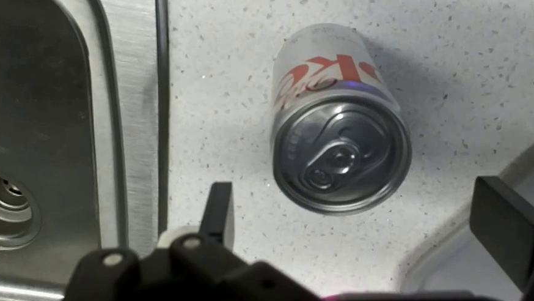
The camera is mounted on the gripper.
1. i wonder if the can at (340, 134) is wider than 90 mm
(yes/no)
No
